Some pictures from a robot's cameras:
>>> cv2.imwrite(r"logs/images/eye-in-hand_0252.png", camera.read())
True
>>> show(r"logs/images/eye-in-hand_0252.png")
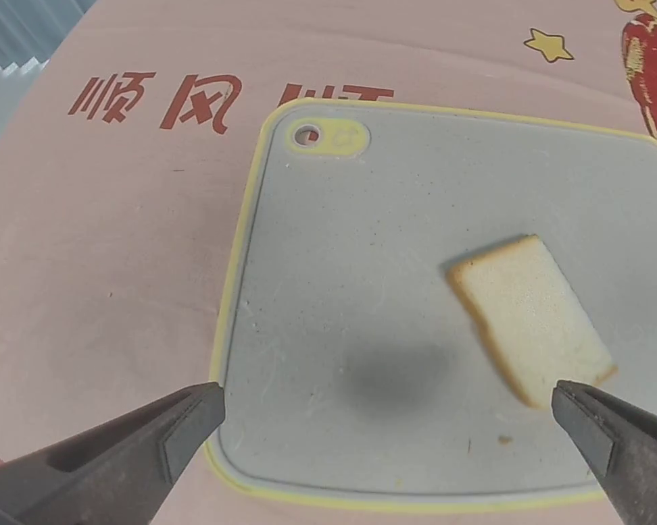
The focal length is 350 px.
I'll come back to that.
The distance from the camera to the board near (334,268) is 16.4 centimeters.
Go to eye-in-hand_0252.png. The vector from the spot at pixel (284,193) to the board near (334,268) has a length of 4.8 centimeters.
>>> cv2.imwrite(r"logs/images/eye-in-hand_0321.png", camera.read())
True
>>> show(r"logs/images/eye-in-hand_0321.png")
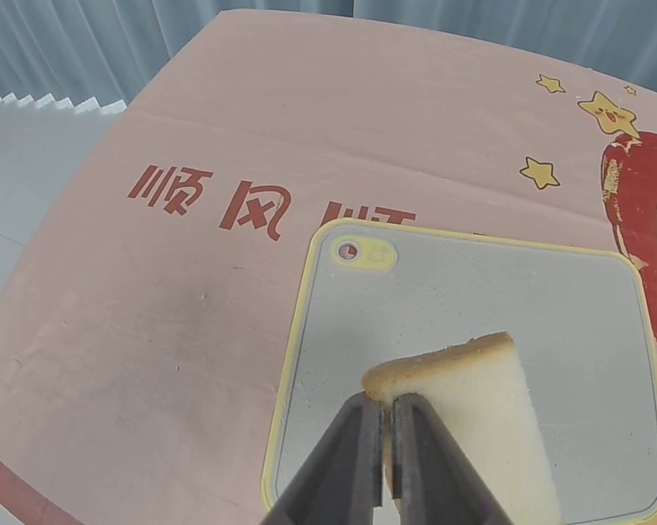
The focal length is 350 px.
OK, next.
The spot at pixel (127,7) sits 96.3 centimeters from the camera.
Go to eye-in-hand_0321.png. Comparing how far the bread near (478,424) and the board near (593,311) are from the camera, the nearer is the bread.
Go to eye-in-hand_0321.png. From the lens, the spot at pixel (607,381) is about 18.9 centimeters away.
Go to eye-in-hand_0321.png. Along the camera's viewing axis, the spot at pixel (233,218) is 26.7 centimeters out.
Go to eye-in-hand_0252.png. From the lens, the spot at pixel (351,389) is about 14.8 centimeters away.
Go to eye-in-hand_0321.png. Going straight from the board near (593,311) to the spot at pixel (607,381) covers 5.1 centimeters.
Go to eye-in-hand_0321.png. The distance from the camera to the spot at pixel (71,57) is 122.9 centimeters.
